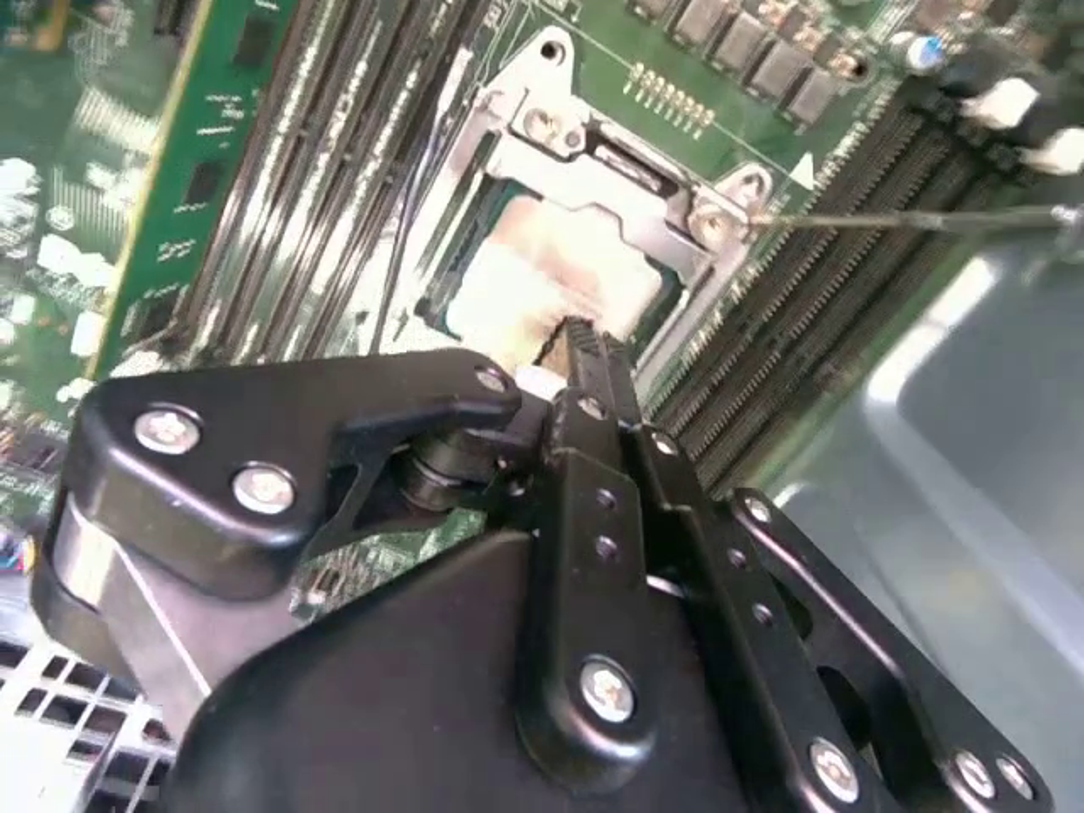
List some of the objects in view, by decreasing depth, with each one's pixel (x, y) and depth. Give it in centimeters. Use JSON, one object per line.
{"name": "gray metal panel", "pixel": [949, 486], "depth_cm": 15.6}
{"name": "thin metal rod", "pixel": [417, 175], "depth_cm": 15.4}
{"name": "green circuit board", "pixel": [126, 126], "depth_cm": 14.7}
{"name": "green motherboard", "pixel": [219, 176], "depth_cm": 14.2}

